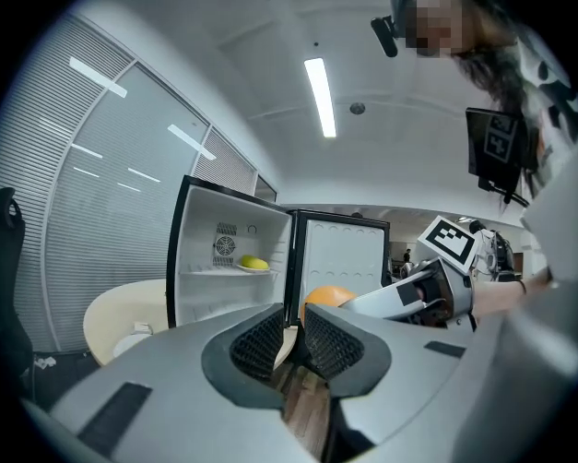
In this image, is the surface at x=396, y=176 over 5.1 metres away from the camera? No
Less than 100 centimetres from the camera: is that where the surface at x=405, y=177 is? No
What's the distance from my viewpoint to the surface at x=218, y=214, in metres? Roughly 0.540 metres
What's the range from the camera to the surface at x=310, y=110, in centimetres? Roughly 191.5 centimetres
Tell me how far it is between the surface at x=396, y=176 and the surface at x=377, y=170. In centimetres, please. Roughly 39.4 centimetres
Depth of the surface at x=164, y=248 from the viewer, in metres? Roughly 0.994 metres
